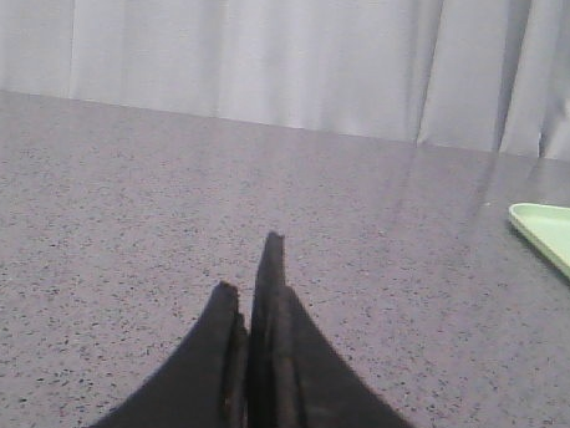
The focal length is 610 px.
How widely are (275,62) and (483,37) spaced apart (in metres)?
0.250

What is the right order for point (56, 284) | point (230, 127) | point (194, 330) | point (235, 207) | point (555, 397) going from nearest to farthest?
1. point (194, 330)
2. point (555, 397)
3. point (56, 284)
4. point (235, 207)
5. point (230, 127)

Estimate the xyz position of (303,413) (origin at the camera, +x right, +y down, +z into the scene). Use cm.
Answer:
(0.2, 2.4, 7.5)

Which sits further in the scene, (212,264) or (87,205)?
(87,205)

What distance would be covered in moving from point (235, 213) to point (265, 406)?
1.221 feet

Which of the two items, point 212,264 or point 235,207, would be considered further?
point 235,207

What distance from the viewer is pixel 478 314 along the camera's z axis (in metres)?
0.367

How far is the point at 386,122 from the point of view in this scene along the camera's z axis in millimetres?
777

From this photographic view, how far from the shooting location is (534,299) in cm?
39.8

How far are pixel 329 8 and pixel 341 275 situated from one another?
44.0 centimetres

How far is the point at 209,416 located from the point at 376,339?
0.260m

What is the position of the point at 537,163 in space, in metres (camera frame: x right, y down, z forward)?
(0.307, -0.062, 0.762)

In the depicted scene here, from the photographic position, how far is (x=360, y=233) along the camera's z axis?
18.11 inches

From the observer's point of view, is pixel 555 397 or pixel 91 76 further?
pixel 91 76

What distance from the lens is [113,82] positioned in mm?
738

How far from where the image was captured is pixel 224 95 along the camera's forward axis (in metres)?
0.754

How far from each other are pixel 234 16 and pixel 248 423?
26.59 inches

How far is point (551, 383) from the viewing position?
1.015 ft

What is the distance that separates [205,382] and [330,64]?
0.699 meters

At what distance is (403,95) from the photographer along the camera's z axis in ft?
2.509

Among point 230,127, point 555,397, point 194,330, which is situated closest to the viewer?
point 194,330

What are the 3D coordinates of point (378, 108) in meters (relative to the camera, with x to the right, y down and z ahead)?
(0.118, -0.133, 0.770)

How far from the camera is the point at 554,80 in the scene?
777mm
